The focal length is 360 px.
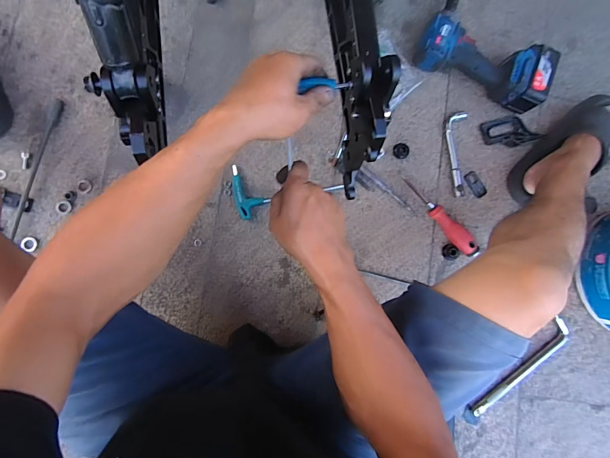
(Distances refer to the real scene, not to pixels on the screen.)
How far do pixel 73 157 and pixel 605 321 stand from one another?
3.306 feet

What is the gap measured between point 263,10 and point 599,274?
774 mm

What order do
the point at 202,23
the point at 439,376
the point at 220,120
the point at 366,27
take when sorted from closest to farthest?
the point at 220,120, the point at 366,27, the point at 439,376, the point at 202,23

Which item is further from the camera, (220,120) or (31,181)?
(31,181)

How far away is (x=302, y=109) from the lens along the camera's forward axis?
1.060 feet

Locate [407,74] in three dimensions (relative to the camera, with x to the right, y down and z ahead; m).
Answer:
(0.193, -0.295, 0.674)

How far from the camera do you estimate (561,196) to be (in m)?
0.550

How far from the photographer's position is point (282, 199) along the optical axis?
0.391 metres

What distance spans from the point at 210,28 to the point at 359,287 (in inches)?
22.06

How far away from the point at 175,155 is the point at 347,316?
22.1 centimetres

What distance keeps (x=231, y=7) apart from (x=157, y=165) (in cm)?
51.3

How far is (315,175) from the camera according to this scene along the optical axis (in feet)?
2.138

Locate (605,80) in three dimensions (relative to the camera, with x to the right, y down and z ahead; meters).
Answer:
(0.610, -0.302, 0.735)

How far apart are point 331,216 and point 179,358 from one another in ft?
0.875

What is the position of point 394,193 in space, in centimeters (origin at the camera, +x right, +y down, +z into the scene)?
(16.6, -6.7, 66.7)

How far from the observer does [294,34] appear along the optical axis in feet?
2.151

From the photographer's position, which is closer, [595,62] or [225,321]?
[225,321]

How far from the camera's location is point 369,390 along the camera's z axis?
1.145ft

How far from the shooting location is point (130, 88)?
29.3cm

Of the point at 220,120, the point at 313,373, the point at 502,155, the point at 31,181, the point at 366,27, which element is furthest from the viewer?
the point at 502,155

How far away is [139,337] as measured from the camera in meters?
0.426

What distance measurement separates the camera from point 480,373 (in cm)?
39.8
